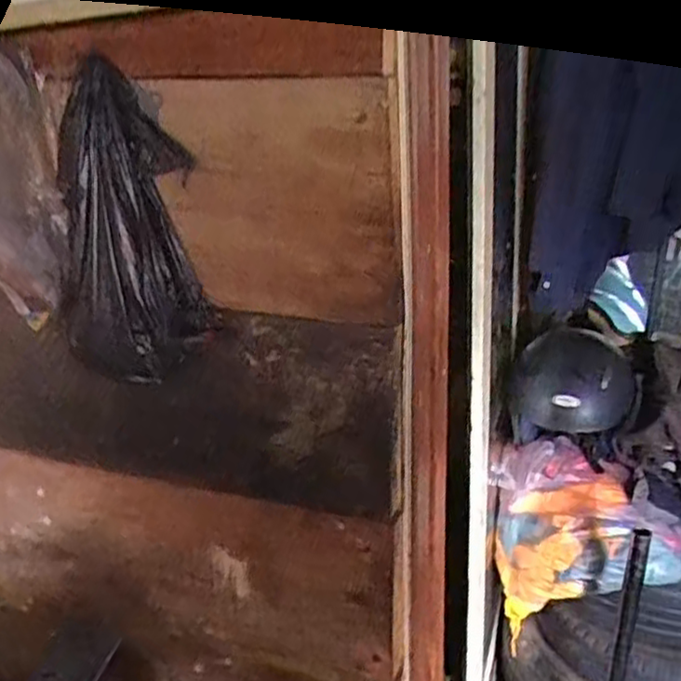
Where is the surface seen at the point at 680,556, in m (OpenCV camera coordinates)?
(0.615, 0.391, 1.295)

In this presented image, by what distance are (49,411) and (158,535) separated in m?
0.17

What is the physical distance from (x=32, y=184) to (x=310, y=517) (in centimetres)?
37.1

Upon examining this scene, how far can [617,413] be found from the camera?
1.27m

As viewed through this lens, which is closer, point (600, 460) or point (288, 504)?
point (288, 504)

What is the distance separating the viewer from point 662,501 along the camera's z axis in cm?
134.5

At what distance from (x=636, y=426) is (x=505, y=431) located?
0.834ft

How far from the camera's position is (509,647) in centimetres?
150.3

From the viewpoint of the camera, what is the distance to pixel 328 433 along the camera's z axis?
2.021 ft

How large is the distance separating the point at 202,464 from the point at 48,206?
0.860 ft

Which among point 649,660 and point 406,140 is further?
point 649,660

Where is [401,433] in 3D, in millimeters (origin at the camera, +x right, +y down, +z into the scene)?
(53, 81, 624)

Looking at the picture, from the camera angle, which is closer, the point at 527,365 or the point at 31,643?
the point at 31,643

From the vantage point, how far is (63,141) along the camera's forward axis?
59.3 cm

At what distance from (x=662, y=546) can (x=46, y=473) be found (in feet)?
3.50

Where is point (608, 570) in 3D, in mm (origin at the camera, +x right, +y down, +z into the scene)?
(487, 418, 1299)

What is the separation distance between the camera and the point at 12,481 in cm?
77.9

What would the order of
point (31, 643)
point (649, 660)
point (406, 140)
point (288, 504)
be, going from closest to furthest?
point (406, 140) < point (288, 504) < point (31, 643) < point (649, 660)

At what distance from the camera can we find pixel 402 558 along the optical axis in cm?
66.1

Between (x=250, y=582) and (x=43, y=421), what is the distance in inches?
10.48

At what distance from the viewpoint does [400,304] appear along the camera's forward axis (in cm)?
58.3

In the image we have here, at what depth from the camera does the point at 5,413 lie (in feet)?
2.46

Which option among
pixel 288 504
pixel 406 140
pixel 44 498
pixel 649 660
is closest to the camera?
pixel 406 140
